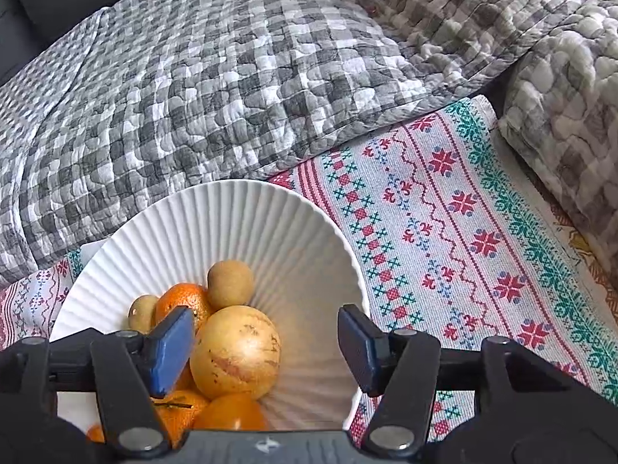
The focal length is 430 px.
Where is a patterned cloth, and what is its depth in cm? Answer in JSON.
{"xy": [617, 109], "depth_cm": 15.1}
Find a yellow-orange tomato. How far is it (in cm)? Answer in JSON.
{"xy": [238, 411], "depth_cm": 16.5}
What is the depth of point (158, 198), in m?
0.315
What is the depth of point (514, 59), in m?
0.210
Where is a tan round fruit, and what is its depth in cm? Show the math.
Pixel: (229, 276)
Endpoints: (207, 287), (253, 279)
Size in pixels = √((253 - 207)² + (287 - 279)²) = 47 px
Real size ≈ 2.5 cm
Distance = focal length · real size / size in pixels = 430 · 2.5 / 47 = 22.9 cm
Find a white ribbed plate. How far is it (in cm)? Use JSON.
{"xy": [298, 256], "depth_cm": 21.7}
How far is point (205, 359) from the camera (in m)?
0.187
